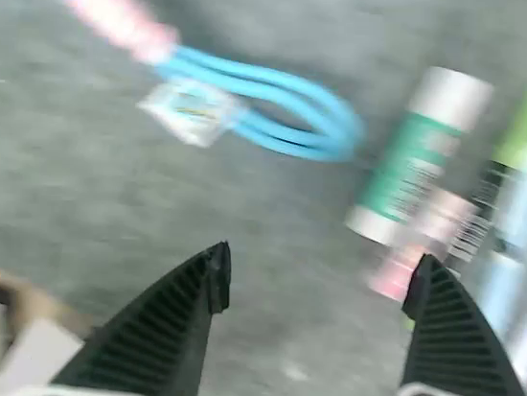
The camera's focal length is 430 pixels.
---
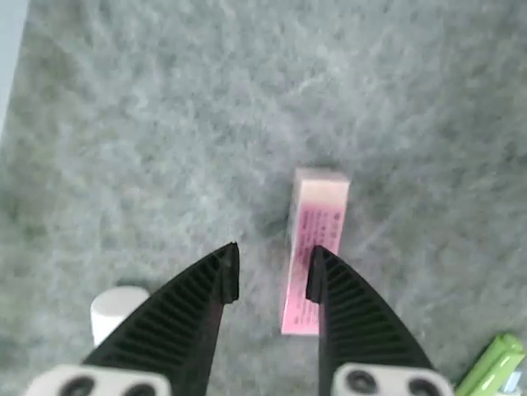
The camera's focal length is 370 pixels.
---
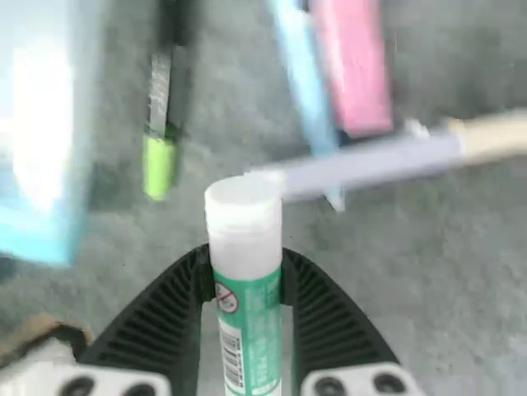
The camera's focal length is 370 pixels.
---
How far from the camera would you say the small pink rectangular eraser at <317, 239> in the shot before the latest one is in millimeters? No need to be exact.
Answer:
129 mm
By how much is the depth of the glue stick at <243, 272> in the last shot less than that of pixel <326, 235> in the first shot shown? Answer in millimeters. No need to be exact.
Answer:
102 mm
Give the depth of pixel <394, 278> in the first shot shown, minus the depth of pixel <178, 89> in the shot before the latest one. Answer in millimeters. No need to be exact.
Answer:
96 mm
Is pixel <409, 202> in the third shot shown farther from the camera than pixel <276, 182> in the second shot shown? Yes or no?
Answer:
Yes
